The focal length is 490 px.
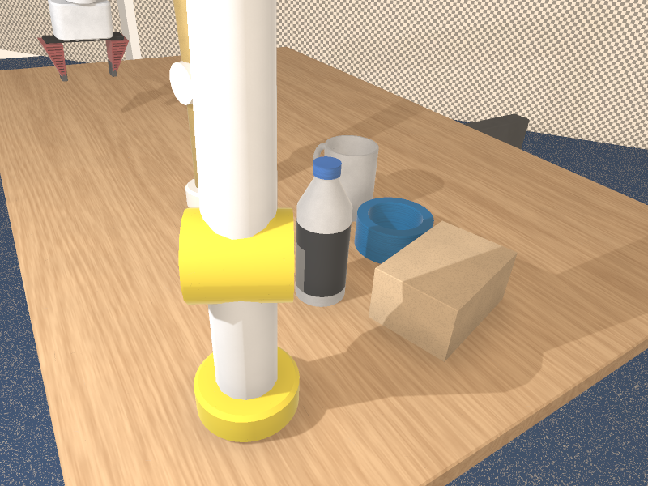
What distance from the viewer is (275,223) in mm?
349

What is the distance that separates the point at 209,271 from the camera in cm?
33.8

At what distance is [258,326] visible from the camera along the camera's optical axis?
38.3 centimetres

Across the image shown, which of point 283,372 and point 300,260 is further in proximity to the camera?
point 300,260

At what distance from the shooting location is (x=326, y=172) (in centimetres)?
50.5

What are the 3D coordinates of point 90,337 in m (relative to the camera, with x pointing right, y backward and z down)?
(-0.250, -0.524, 0.101)

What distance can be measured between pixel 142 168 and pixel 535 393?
2.342 feet

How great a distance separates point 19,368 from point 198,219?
1316 millimetres

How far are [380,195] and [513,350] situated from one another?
1.208 feet

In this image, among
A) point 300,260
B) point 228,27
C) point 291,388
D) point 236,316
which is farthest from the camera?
point 300,260

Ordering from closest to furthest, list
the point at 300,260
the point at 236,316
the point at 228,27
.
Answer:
1. the point at 228,27
2. the point at 236,316
3. the point at 300,260

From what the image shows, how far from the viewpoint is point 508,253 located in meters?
0.570

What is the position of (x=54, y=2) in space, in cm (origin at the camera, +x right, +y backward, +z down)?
(-44.3, -80.7, -39.6)

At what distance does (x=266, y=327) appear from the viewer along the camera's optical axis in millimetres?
391

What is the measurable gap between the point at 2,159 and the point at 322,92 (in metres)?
0.754

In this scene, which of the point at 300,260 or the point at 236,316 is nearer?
the point at 236,316

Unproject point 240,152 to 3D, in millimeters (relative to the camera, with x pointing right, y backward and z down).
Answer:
(-54, -319, -59)

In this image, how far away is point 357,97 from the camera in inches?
50.38

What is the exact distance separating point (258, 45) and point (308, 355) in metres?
0.324

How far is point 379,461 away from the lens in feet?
1.380

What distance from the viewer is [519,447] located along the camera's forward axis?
48.43 inches

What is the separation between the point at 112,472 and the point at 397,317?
308 mm

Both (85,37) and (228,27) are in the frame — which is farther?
(85,37)
